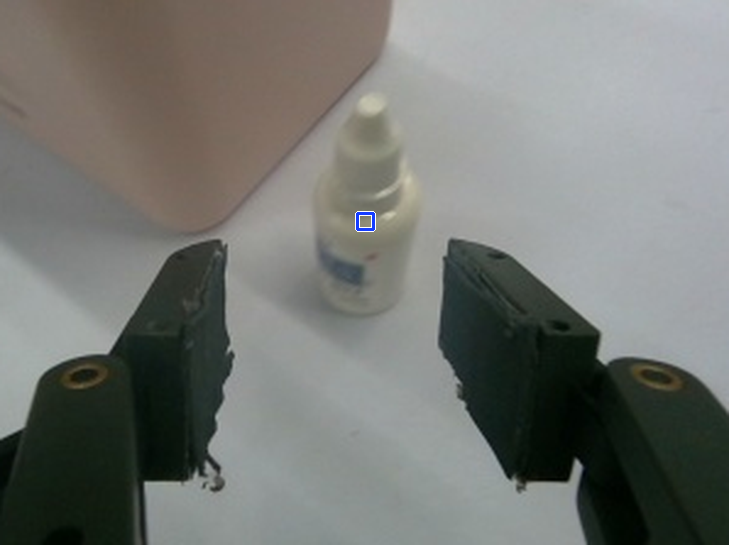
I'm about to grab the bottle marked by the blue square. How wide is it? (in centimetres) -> 2.9 centimetres
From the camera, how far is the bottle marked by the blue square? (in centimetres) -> 14.2 centimetres
